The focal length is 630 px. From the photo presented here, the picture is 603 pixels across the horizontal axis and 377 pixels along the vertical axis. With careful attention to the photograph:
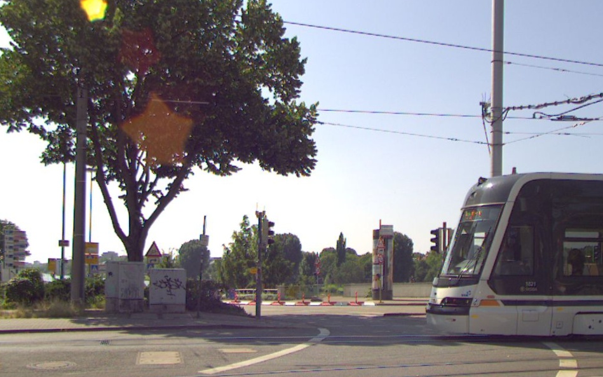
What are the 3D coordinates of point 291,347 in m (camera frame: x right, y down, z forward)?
(-0.17, 2.71, 10.93)

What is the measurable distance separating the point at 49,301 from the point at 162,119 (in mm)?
7581

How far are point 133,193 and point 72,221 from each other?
18.6 ft

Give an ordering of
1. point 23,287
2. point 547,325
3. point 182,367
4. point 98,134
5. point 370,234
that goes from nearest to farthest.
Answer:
point 182,367 < point 547,325 < point 23,287 < point 98,134 < point 370,234

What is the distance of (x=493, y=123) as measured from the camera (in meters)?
20.4

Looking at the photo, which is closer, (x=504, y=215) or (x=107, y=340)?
(x=107, y=340)

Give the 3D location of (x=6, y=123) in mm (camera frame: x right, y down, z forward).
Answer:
(-12127, -2584, 25492)

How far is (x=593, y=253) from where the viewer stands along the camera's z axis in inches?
555

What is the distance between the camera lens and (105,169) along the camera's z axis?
25.7 meters

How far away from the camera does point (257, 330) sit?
13.8m

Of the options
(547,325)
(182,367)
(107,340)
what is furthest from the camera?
(547,325)

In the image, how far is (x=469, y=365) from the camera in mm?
9384

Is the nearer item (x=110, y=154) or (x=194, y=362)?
(x=194, y=362)

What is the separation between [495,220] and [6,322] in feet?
38.5

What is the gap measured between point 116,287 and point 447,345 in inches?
446

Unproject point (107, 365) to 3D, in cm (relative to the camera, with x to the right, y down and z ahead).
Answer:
(-285, 248, 883)

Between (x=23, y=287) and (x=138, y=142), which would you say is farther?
(x=138, y=142)

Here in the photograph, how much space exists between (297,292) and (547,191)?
3977 cm

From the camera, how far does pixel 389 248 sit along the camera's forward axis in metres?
40.4

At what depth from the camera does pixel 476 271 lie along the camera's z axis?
13.9 m

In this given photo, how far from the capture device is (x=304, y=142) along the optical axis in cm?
2443

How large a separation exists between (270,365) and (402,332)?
5.73m

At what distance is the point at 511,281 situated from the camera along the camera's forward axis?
1374cm
